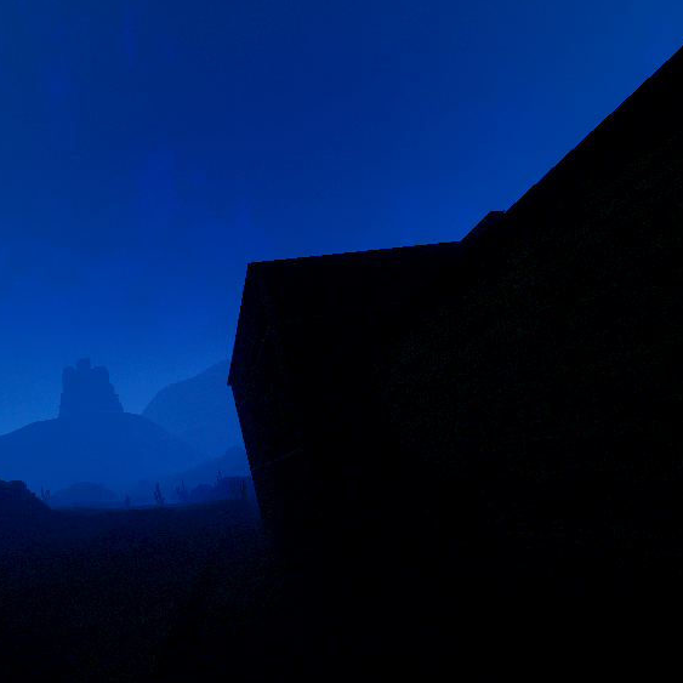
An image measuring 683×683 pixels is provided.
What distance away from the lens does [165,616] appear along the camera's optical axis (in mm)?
17197

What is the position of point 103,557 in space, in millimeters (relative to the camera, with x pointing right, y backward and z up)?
(-16158, -26284, -14671)

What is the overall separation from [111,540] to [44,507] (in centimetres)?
1804

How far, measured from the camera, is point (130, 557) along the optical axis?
26.3 m

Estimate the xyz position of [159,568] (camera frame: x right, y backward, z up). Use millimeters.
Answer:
(-11627, -24701, -14490)

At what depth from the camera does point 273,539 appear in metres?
21.6

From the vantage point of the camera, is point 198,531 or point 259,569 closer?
point 259,569

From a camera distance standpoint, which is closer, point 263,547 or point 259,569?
point 259,569

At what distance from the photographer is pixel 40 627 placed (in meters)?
14.7

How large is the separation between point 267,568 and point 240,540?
43.8 ft

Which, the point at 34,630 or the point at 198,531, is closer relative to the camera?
the point at 34,630

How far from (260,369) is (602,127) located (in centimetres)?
1349

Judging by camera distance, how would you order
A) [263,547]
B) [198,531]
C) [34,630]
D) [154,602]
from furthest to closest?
1. [198,531]
2. [263,547]
3. [154,602]
4. [34,630]

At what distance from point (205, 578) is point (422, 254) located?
1925cm

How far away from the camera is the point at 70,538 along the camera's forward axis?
36206 millimetres

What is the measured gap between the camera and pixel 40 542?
34431 mm

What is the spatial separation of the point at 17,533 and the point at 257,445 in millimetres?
34473

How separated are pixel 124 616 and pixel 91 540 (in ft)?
75.2

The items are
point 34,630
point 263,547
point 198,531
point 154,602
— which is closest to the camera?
point 34,630

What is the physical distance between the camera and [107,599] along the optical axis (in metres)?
18.7

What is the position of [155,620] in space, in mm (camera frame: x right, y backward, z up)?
(-8190, -17041, -12308)

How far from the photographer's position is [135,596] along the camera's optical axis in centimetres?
1943

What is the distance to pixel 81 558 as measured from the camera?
24.5 m
